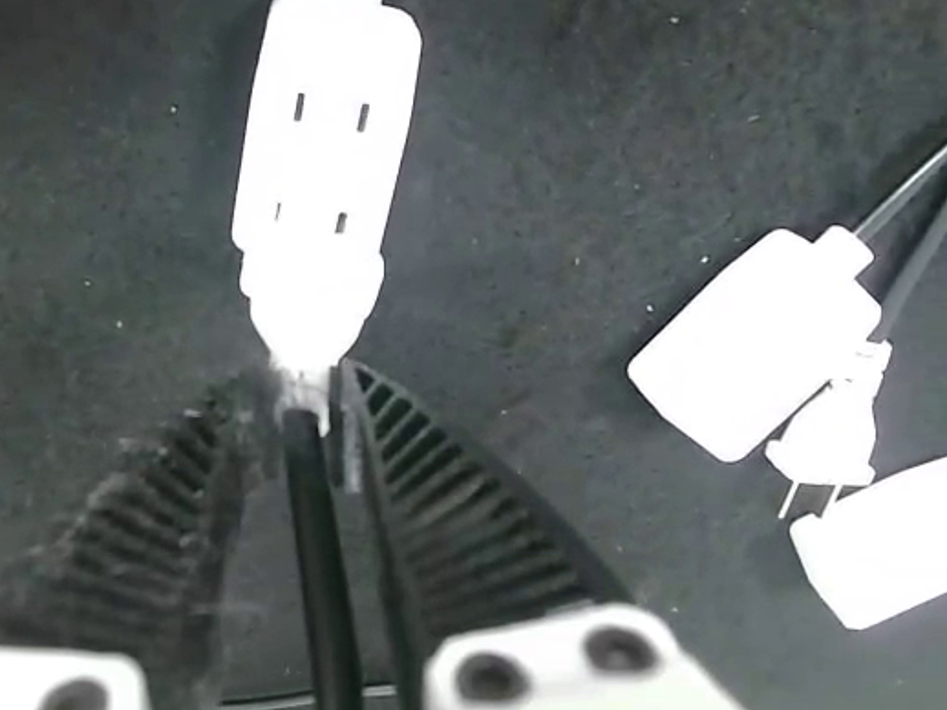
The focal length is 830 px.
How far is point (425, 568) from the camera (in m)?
0.09
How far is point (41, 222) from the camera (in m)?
0.18
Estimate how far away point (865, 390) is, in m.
0.21
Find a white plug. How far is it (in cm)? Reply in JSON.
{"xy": [335, 85], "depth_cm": 14.9}
